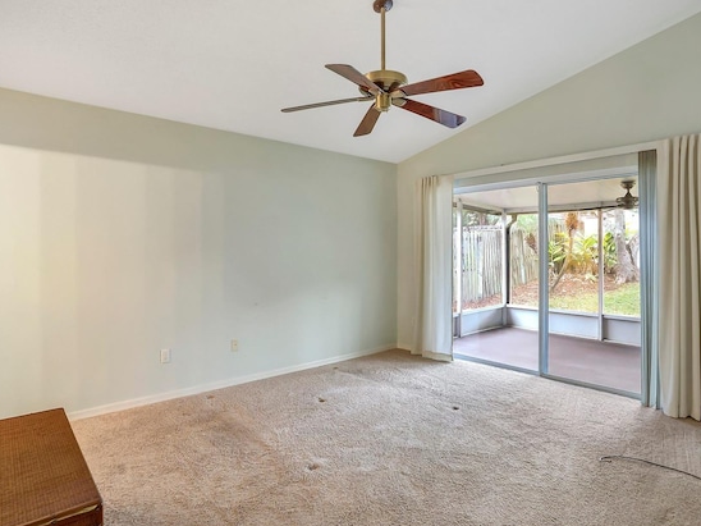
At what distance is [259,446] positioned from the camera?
9.16 feet

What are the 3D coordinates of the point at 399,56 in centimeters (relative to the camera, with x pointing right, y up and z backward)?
(39, 167, -325)

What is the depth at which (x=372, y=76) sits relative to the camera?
2.13 m

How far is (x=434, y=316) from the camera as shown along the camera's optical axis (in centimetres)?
502

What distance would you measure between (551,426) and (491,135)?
310cm

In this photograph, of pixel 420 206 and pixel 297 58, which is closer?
pixel 297 58

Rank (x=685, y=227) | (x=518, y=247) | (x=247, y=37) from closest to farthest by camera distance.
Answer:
1. (x=247, y=37)
2. (x=685, y=227)
3. (x=518, y=247)

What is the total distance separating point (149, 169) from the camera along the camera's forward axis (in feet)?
11.6

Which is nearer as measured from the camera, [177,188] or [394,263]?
[177,188]

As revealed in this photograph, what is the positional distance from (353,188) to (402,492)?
362 cm

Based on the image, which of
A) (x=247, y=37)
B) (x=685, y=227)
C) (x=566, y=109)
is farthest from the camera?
(x=566, y=109)

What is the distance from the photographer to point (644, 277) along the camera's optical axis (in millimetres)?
3689

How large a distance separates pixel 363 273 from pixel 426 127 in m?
1.93

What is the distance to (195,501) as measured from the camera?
2.17m

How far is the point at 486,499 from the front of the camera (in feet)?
7.26

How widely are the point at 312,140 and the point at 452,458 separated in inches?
135

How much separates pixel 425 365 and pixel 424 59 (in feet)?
10.7

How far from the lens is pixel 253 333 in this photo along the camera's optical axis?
4.24 m

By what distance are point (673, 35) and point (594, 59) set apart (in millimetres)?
568

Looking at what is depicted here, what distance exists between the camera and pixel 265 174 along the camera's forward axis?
4297mm

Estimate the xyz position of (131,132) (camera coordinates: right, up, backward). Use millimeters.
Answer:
(-1922, 1140, -3438)

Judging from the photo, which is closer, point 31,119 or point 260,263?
point 31,119

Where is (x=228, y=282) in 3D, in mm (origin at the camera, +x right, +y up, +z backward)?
(-1248, -196, -4035)
